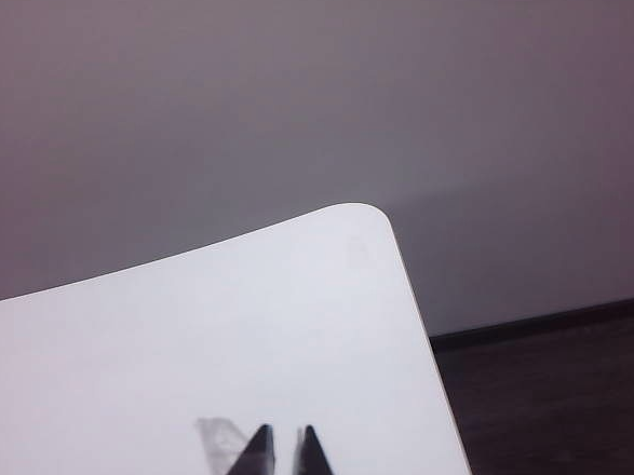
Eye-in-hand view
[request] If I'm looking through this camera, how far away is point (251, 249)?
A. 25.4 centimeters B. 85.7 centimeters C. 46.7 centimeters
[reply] C
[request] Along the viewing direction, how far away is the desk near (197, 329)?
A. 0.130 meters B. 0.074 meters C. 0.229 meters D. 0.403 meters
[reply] D
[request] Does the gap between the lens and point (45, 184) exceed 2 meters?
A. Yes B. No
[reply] B
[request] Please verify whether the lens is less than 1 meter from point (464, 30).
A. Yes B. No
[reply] A
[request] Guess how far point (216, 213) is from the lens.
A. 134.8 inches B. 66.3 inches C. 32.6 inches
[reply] C
